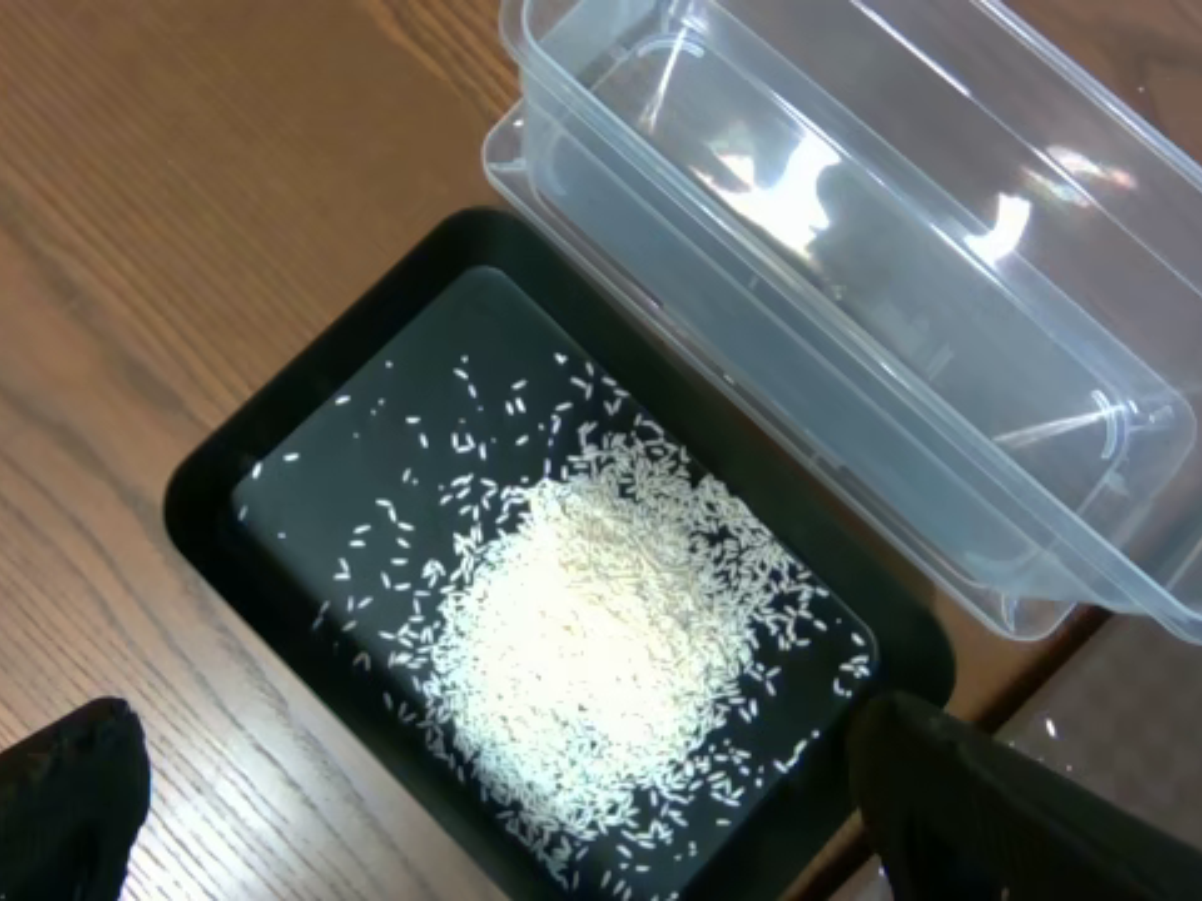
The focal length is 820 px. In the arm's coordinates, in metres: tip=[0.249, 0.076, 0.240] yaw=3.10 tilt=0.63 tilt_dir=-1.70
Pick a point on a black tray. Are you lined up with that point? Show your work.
Black tray: pixel (284, 476)
Going straight down, the gripper lands at: (454, 633)
Gap right in the picture ≈ -0.073 m
Gap up in the picture ≈ 0.064 m
Picture right, in the arm's axes = (cos(yaw), sin(yaw)) = (cos(3.10), sin(3.10)) = (-0.999, 0.042)
Picture up, in the arm's axes = (-sin(yaw), cos(yaw)) = (-0.042, -0.999)
Move = gap right × picture right + gap up × picture up = -0.073 × (-0.999, 0.042) + 0.064 × (-0.042, -0.999) = (0.070, -0.067) m
New position = tip + move = (0.249, 0.076) + (0.070, -0.067) = (0.319, 0.009) m
Length of the move = √(0.070² + (-0.067)²) = 0.097 m
Lined up (within 0.02 m)? 0.097 ≥ 0.02, so no
